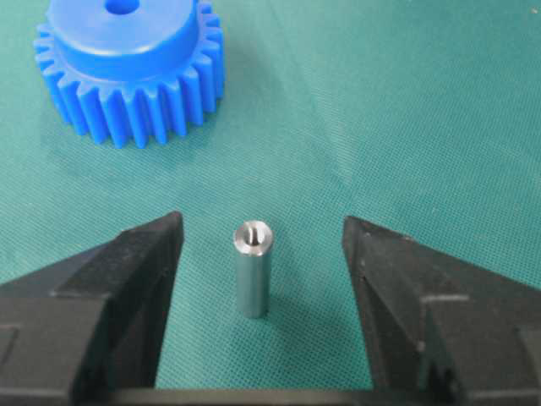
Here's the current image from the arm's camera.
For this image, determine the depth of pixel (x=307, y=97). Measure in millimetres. ~254 millimetres
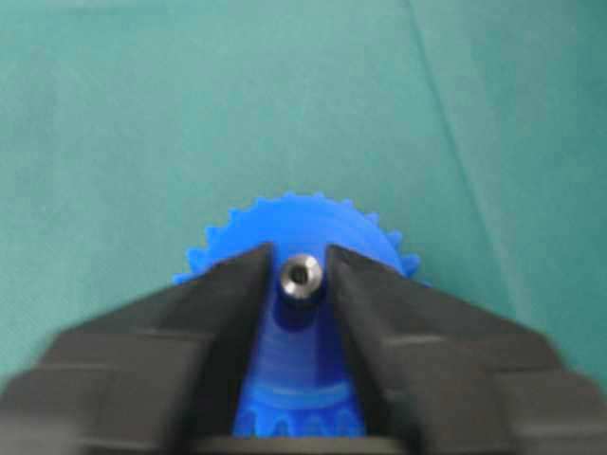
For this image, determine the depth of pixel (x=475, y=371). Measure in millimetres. ~86 millimetres
